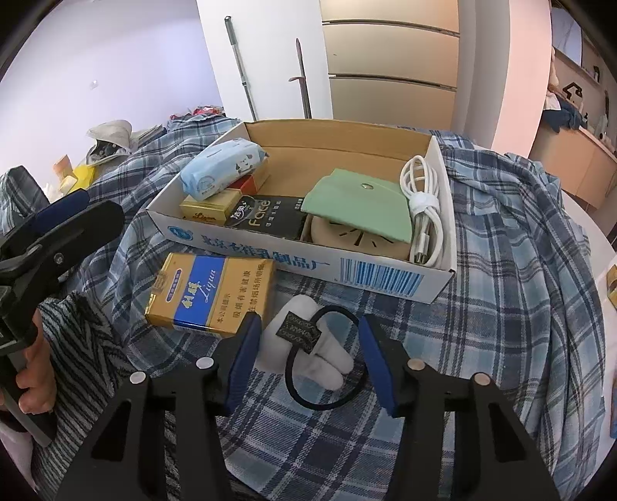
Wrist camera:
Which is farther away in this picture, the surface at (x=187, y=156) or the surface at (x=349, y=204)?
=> the surface at (x=187, y=156)
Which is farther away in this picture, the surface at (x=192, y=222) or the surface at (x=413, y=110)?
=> the surface at (x=413, y=110)
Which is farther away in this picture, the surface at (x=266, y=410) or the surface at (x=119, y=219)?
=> the surface at (x=266, y=410)
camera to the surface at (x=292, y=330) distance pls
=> ~10.9 cm
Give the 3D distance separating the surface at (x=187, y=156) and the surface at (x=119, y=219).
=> ~25.7 cm
